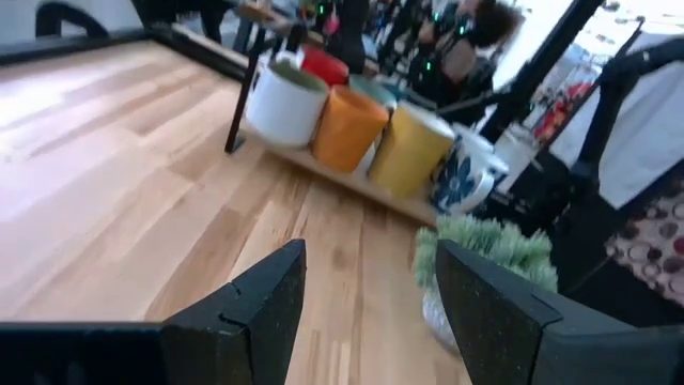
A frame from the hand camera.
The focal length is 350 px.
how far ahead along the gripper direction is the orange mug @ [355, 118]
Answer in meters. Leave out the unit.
0.362
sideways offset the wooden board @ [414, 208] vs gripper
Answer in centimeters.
right by 9.5
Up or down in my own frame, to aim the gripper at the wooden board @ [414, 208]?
down
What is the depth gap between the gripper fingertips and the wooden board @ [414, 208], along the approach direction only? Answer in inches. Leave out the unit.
15.5
